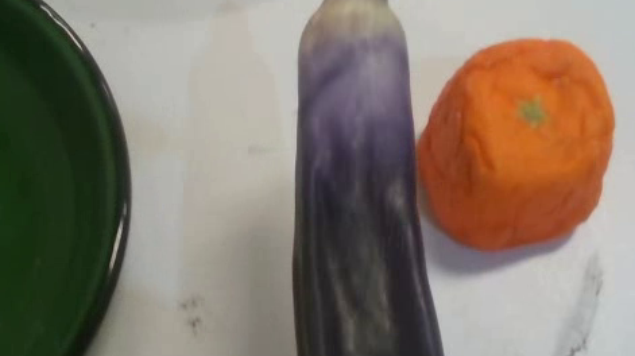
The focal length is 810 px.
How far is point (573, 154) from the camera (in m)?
0.252
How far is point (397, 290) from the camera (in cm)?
17.6
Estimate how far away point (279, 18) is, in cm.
32.7
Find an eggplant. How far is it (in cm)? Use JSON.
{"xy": [368, 290], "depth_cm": 17.6}
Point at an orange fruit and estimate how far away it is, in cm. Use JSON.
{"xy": [518, 142], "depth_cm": 25.2}
